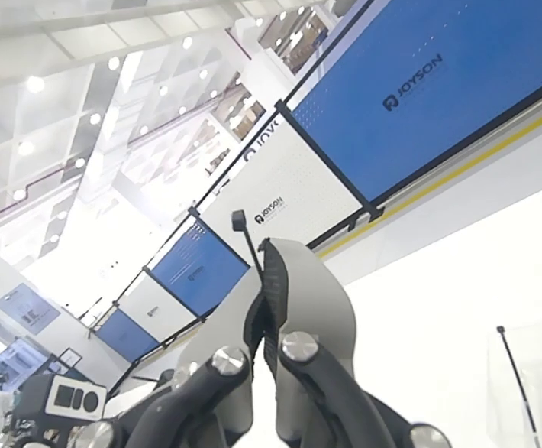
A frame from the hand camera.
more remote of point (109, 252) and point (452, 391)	point (109, 252)
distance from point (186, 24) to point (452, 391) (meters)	8.40
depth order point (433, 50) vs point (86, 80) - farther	point (86, 80)
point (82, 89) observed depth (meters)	6.82
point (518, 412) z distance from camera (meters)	0.25
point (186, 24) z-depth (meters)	7.44
